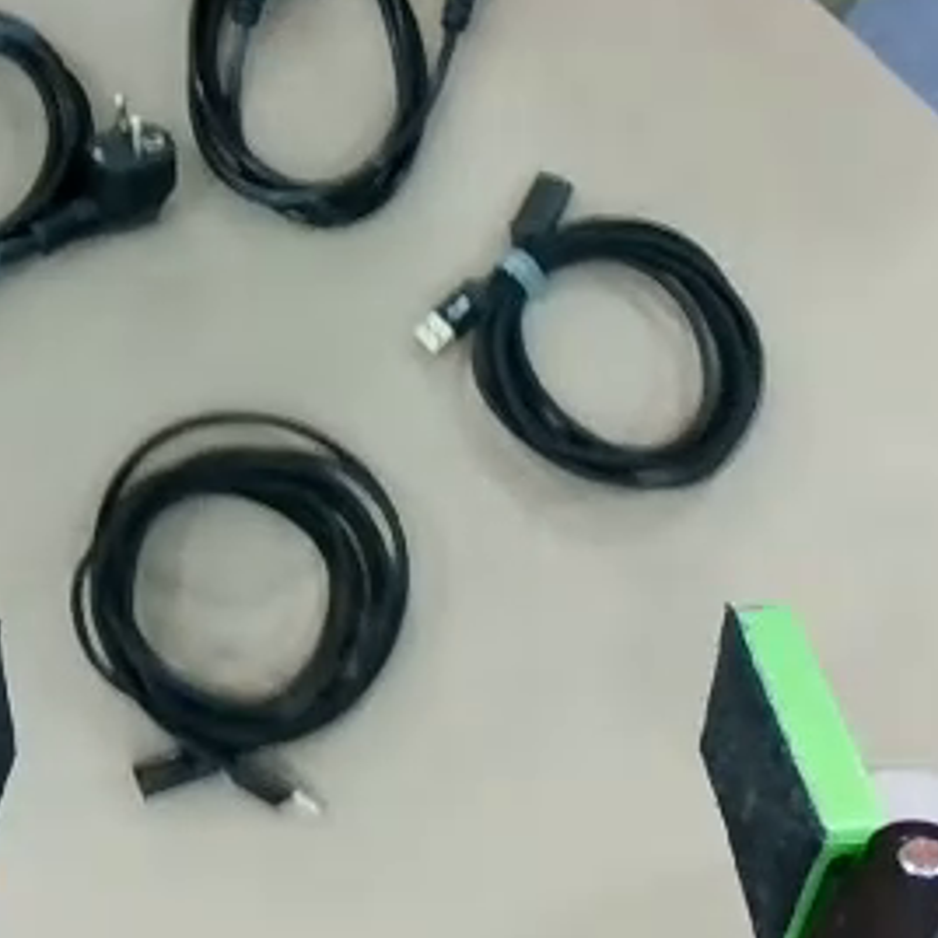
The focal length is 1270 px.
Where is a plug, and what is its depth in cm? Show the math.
Pixel: (131, 155)
Opposite edges: (105, 224), (155, 124)
Size in the image = √((155 − 105)² + (224 − 124)²) = 112 px
Physical size ≈ 4.6 cm
Depth = focal length × physical size / size in the image = 1270 × 4.6 / 112 = 52.2 cm
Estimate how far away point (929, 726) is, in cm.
48.9
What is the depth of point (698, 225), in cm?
54.6
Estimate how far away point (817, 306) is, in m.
0.539
